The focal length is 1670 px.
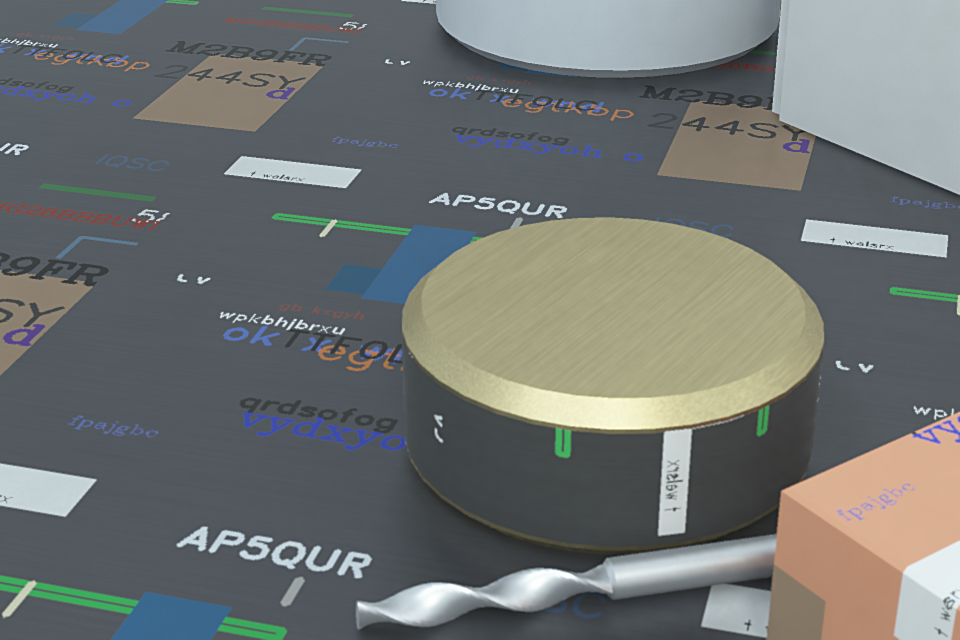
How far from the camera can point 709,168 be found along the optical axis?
0.481 m

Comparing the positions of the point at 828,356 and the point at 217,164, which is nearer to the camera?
the point at 828,356

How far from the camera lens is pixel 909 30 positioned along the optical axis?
460 millimetres

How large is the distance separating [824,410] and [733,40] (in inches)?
8.51

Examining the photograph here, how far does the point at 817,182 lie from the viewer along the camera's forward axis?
472mm

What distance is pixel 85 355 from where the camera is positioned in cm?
38.8

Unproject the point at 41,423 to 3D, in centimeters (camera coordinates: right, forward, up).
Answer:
(-9.5, 36.2, -2.2)

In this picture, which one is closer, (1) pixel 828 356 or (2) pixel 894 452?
(2) pixel 894 452

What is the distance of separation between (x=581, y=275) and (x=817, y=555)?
9.4 cm

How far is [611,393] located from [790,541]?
46 mm

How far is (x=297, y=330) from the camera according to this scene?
398 mm

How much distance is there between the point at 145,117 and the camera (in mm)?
517

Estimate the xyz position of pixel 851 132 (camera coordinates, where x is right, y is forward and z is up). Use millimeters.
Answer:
(109, 488, 55)

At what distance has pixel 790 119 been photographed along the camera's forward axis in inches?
19.95

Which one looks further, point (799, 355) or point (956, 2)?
point (956, 2)

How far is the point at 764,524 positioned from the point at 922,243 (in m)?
0.139

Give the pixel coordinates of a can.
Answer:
(610, 384)

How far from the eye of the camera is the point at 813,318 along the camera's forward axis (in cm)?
33.3
